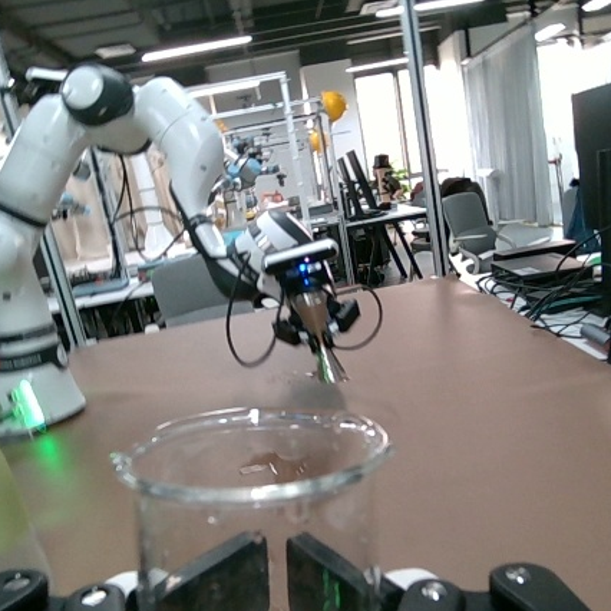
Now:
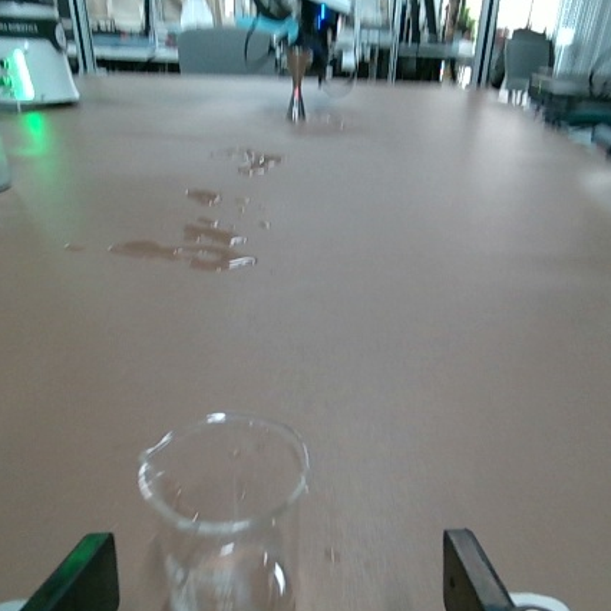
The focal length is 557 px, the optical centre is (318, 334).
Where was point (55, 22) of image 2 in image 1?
[56, 344]
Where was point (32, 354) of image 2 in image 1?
out of view
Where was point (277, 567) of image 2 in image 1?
out of view
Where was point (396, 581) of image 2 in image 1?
out of view
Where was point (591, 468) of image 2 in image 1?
out of view
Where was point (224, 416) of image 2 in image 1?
out of view
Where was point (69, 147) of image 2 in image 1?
[96, 492]
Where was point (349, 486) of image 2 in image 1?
out of view
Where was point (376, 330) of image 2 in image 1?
out of view
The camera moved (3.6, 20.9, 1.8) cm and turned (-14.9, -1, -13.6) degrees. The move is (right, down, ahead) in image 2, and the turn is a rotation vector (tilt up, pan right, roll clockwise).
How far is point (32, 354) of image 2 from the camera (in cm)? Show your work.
In image 1: out of view, so can't triangulate
Depth by eye ≈ 32.3 cm
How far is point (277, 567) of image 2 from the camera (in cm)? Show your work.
In image 1: out of view, so can't triangulate
Depth by eye ≈ 20.5 cm
